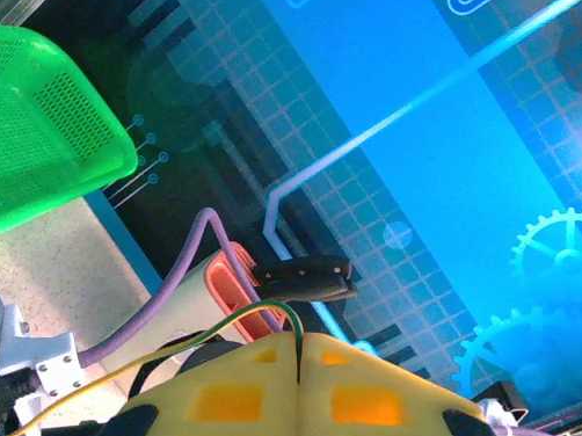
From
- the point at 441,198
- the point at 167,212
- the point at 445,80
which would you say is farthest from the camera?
the point at 167,212

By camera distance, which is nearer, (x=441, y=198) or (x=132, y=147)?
(x=441, y=198)

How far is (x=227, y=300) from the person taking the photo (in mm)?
545

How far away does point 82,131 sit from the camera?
0.73 meters

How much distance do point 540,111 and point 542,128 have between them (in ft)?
0.07

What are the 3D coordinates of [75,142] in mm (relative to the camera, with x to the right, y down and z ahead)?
(-353, -125, 732)

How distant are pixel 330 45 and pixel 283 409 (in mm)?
637

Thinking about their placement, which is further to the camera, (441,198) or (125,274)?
(125,274)

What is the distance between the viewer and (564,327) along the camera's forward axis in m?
0.66

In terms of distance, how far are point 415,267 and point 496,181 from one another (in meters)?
0.17

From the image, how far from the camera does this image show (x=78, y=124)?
0.73 meters

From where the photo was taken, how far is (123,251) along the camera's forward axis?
0.75m

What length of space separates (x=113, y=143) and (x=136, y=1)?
0.741 feet

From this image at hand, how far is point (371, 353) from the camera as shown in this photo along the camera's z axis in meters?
0.75

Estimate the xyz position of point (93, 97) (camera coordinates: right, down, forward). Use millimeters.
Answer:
(-319, -194, 716)

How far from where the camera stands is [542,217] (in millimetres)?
630

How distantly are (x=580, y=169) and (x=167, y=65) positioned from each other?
24.49 inches

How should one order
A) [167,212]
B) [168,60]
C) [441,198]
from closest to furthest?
1. [441,198]
2. [168,60]
3. [167,212]

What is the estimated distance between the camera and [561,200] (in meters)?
0.62

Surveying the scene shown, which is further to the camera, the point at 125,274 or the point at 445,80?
the point at 125,274

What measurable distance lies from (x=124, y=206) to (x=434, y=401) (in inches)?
30.79

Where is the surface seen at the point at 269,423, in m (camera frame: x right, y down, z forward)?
(-0.003, 0.028, 0.062)

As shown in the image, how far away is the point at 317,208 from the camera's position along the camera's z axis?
0.71m
